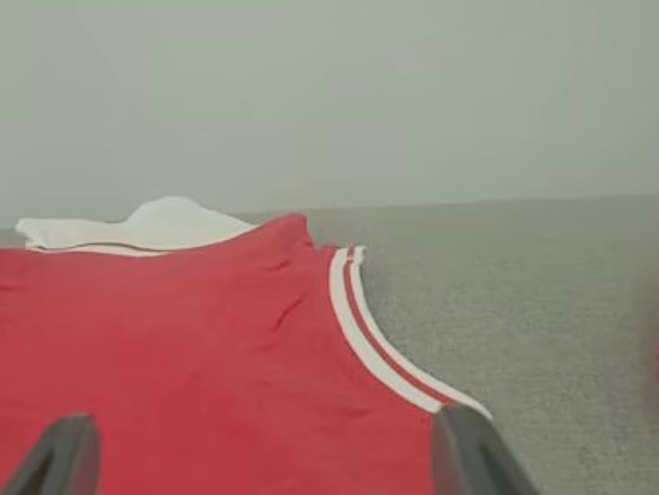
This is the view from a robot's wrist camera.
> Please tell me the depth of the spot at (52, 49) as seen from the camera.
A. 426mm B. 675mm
B
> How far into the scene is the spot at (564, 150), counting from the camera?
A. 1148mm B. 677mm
B
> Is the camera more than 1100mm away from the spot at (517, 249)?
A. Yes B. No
B
